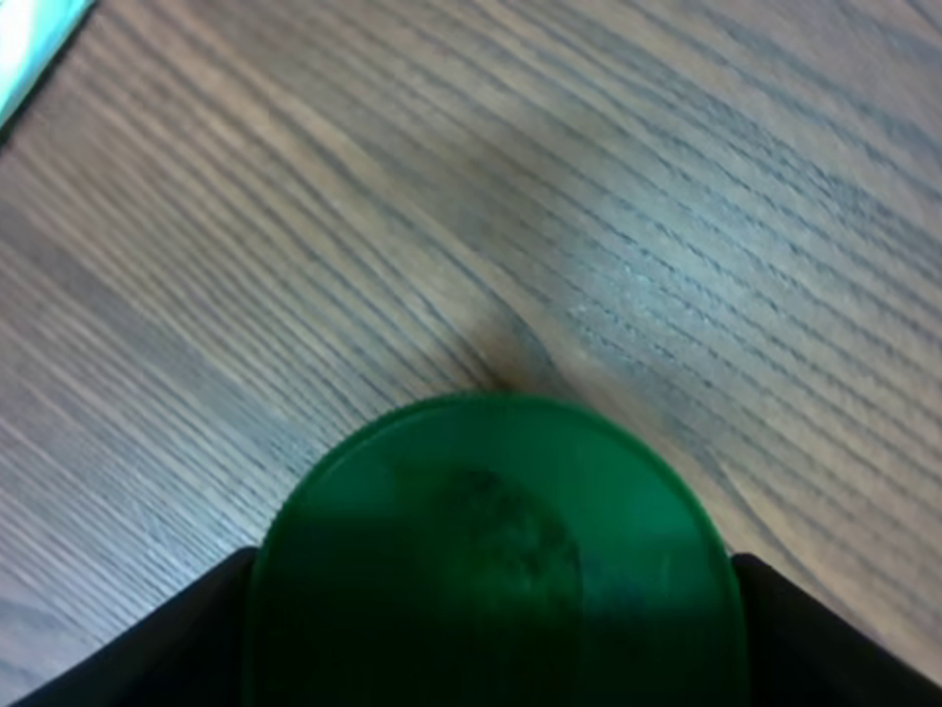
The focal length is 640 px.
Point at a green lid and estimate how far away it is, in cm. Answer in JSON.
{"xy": [491, 570], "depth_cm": 7.8}
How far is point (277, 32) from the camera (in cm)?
16.4
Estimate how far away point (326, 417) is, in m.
0.18
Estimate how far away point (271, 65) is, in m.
0.17
